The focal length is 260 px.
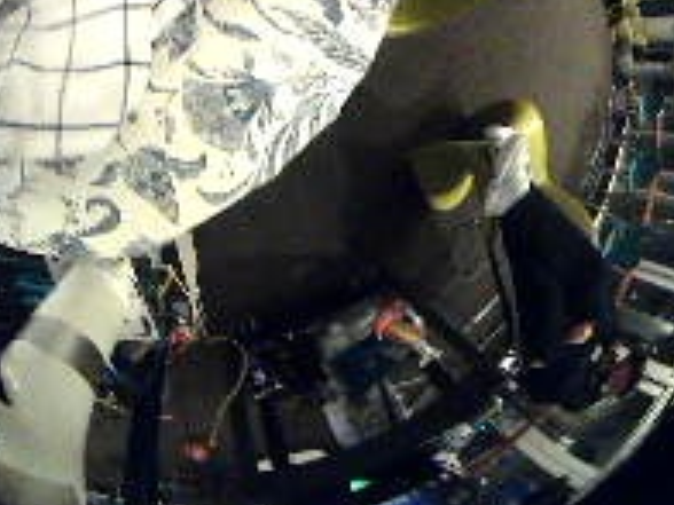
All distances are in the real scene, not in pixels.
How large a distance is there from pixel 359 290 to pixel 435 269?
59.9 cm

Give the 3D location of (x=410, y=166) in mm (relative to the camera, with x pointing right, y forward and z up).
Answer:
(407, 1342, 430)

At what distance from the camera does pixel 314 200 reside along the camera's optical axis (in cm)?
120.5

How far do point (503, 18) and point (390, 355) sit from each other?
7.217 ft

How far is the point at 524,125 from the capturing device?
94.6cm

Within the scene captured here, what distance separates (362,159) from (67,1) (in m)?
1.22

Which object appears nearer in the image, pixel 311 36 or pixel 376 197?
pixel 311 36

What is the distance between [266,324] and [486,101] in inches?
73.32

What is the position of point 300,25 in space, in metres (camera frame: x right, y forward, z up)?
(-0.029, 0.185, 0.217)

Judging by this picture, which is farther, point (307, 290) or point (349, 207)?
point (307, 290)

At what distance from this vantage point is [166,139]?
0.19 m

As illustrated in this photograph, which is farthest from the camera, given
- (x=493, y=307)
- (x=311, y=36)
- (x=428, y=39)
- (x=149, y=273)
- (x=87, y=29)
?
(x=493, y=307)

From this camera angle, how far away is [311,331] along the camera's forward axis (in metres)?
1.31

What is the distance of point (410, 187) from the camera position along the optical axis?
140.7 cm

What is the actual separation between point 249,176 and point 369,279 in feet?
4.47

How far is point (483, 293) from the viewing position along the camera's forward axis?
2307 mm

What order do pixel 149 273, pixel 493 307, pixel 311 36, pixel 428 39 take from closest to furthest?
pixel 311 36, pixel 149 273, pixel 428 39, pixel 493 307

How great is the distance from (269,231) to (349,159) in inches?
19.71

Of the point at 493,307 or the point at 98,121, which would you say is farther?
the point at 493,307

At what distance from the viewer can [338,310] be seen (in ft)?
4.51

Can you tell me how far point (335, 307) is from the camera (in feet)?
4.96

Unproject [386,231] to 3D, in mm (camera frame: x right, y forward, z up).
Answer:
(274, 1476, 104)

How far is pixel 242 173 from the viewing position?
0.24 meters
